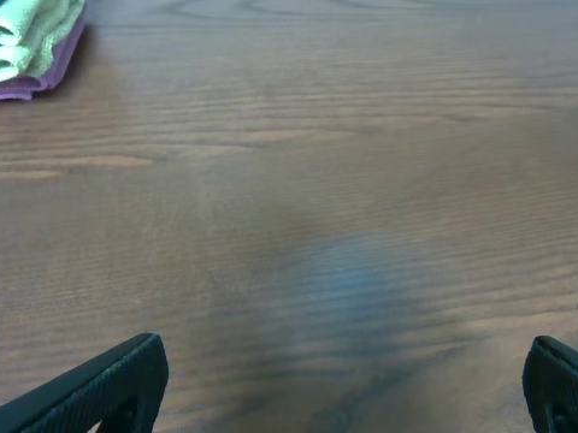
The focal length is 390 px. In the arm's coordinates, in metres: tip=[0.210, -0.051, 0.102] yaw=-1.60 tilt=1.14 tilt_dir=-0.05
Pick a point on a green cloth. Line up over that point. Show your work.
Green cloth: at (4, 52)
Going straight down, the gripper lands: below the picture
Error right in the picture ≈ -0.247 m
Error up in the picture ≈ 0.236 m
Picture right, in the arm's axes = (cos(yaw), sin(yaw)) = (cos(-1.60), sin(-1.60)) = (-0.029, -1.000)
Picture up, in the arm's axes = (-sin(yaw), cos(yaw)) = (1.000, -0.029)
Move = error right · picture right + error up · picture up = -0.247 · (-0.029, -1.000) + 0.236 · (1.000, -0.029) = (0.243, 0.240) m
Goal = tip + move = (0.210, -0.051) + (0.243, 0.240) = (0.453, 0.189) m
Length of the move = √(0.243² + 0.240²) = 0.342 m
Lined up before the move (within 0.02 m)? 0.342 ≥ 0.02, so no
